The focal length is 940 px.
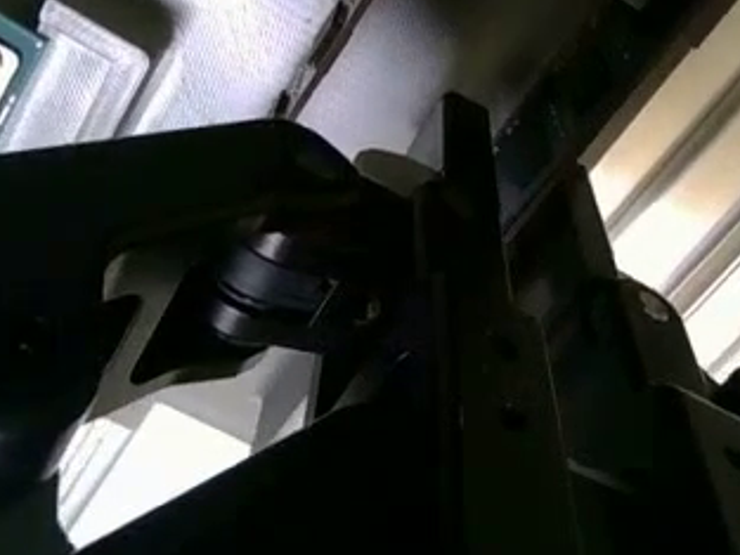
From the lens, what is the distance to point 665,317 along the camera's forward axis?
11.7 centimetres

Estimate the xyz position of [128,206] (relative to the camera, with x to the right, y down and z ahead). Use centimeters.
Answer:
(-2.3, -0.7, 9.2)

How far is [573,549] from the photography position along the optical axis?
0.07 metres

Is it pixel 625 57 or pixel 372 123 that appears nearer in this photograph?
pixel 625 57

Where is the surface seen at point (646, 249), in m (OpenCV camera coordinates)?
(0.053, -0.005, 0.176)

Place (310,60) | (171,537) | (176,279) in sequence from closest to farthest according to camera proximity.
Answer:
1. (171,537)
2. (176,279)
3. (310,60)

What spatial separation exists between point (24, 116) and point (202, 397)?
6.8 centimetres

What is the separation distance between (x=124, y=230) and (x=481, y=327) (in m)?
0.04

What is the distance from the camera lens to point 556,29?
14.9 centimetres

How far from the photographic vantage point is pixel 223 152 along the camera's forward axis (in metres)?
0.10

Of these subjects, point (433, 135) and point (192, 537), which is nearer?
point (192, 537)

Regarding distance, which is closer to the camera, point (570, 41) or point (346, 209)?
point (346, 209)

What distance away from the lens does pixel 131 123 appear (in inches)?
6.33

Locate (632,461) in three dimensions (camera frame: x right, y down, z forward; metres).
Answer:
(0.027, 0.019, 0.094)

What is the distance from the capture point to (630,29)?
13.3cm

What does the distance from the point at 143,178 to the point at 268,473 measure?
0.03 metres

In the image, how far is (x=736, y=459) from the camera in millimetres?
88

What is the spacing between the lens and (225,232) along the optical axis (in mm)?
99

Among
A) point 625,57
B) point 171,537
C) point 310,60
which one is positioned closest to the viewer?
point 171,537

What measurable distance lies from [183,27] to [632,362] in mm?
91

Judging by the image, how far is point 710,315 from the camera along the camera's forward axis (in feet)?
0.60

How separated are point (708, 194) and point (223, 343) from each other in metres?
0.10

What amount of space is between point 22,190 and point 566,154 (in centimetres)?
7.6
